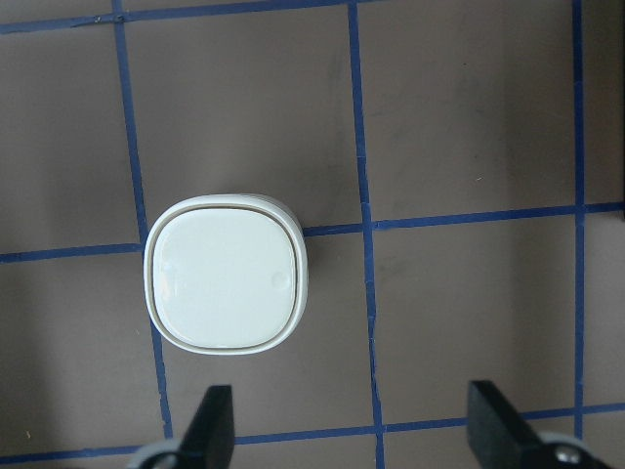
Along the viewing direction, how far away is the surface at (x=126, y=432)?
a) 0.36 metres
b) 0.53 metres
b
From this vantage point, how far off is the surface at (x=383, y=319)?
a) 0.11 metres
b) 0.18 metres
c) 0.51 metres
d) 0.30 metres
c
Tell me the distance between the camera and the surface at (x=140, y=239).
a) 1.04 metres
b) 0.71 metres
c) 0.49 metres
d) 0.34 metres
c
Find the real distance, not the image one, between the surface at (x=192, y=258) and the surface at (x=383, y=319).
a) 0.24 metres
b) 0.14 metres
a
